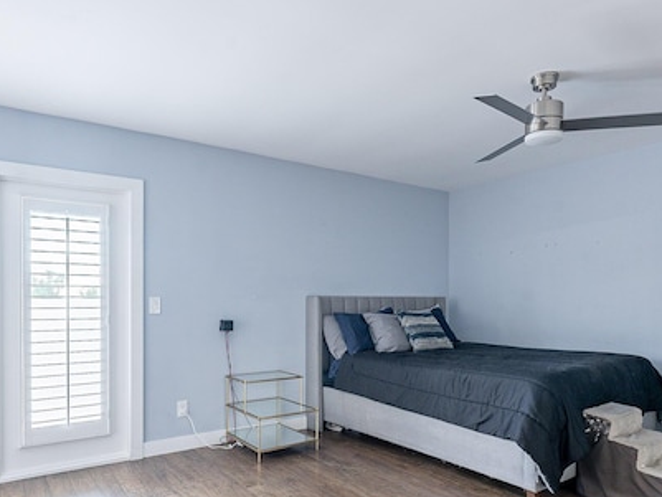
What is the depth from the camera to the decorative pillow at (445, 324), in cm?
486.1
